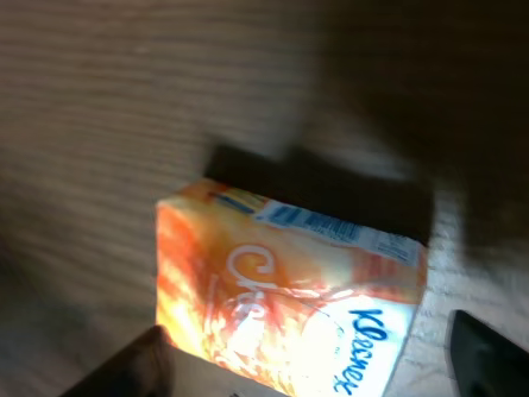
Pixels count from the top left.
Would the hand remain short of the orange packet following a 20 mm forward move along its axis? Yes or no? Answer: no
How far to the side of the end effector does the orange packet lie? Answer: left by 2 mm
